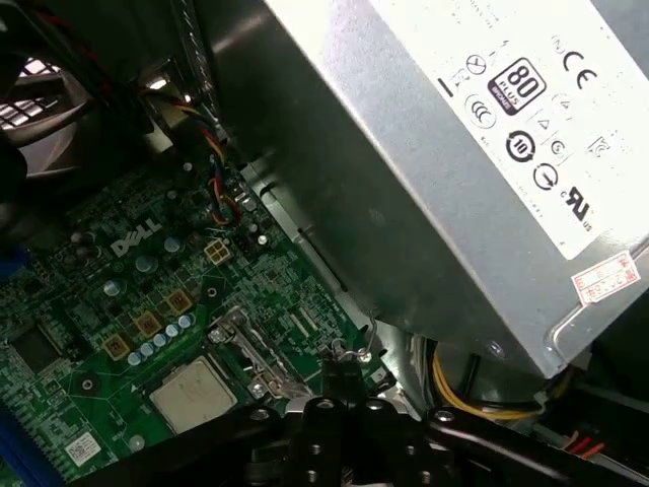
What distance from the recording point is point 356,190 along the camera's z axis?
105 millimetres

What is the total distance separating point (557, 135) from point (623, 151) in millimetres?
16

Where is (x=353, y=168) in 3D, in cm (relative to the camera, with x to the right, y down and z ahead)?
(0.7, -2.0, 9.7)

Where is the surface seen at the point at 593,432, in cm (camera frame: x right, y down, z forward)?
(13.1, 8.7, 19.1)

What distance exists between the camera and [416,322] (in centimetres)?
14.2

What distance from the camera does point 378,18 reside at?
3.17 inches

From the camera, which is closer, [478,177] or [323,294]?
[478,177]

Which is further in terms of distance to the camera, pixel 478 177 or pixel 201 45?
pixel 201 45

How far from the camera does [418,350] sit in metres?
0.216

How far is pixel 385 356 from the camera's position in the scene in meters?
0.230

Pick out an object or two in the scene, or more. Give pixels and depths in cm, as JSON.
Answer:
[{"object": "cpu", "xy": [194, 394], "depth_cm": 19.8}, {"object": "grey power supply", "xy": [426, 171], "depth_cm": 8.0}]

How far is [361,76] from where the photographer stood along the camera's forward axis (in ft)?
0.261

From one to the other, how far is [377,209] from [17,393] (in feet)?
0.665

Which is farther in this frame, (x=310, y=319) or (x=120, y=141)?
(x=310, y=319)

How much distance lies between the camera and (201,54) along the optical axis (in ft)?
0.484

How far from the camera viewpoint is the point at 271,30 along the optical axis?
85 millimetres

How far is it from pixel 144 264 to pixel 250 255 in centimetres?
5.2

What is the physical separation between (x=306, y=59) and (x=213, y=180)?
5.15 inches
